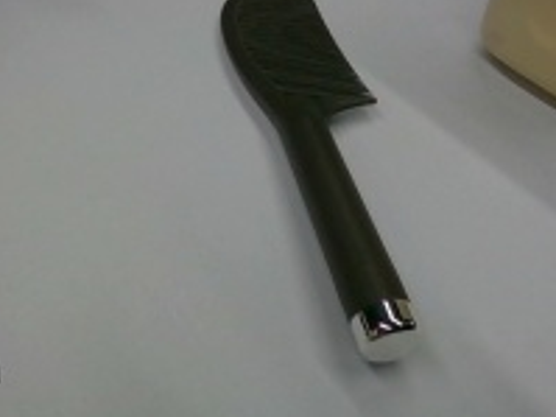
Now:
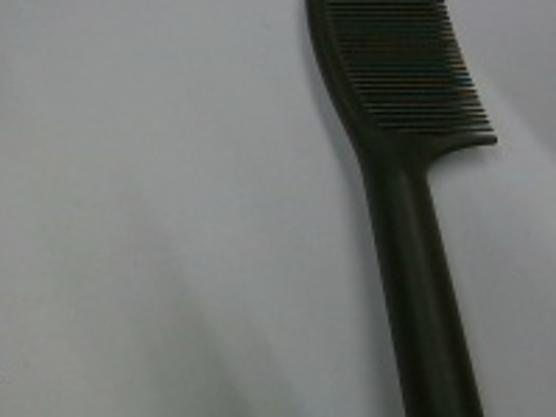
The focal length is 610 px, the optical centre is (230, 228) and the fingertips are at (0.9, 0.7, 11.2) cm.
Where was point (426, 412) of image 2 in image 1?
[342, 257]
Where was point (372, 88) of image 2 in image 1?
[279, 72]
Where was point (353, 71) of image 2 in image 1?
[262, 64]
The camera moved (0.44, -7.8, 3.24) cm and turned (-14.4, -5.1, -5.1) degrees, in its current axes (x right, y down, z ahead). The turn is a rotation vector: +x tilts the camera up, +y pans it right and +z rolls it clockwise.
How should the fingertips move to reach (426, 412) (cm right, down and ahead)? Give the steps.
Same point in image 1: (342, 257)
Lens distortion: small
With the camera's turn undone = (342, 257) rotated by (14.4, 5.1, 5.1) degrees = (406, 114)
Disparity in y = 114 - 412 = -298 px
Pixels from centre = 114 - 228 = -114 px
Depth = (focal length * move down - pixels from centre * move ahead) / disparity = (610 * (-7.8) - (-114) * 3.24) / (-298) = (-4758 - (-369.36)) / (-298) = -4388.64 / (-298) = 14.7 cm
Right of the camera = (x - centre x) * depth / focal length = (426 - 230) * 14.7 / 610 = 4.7 cm
Down from the camera = (y - centre y) * depth / focal length = (412 - 228) * 14.7 / 610 = 4.4 cm
Offset = (right, down, depth) - fingertips = (4.7, 4.4, 14.7) - (0.9, 0.7, 11.2) = (3.8, 3.7, 3.5) cm
Between the fingers? no
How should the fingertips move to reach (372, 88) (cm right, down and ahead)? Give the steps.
Same point in image 1: (279, 72)
Lens distortion: small
With the camera's turn undone = (279, 72) rotated by (14.4, 5.1, 5.1) degrees = (365, -101)
Disparity in y = -101 - 88 = -189 px
Pixels from centre = -101 - 228 = -329 px
Depth = (focal length * move down - pixels from centre * move ahead) / disparity = (610 * (-7.8) - (-329) * 3.24) / (-189) = (-4758 - (-1065.96)) / (-189) = -3692.04 / (-189) = 19.5 cm
Right of the camera = (x - centre x) * depth / focal length = (372 - 230) * 19.5 / 610 = 4.5 cm
Down from the camera = (y - centre y) * depth / focal length = (88 - 228) * 19.5 / 610 = -4.5 cm
Offset = (right, down, depth) - fingertips = (4.5, -4.5, 19.5) - (0.9, 0.7, 11.2) = (3.6, -5.2, 8.3) cm
Between the fingers? no
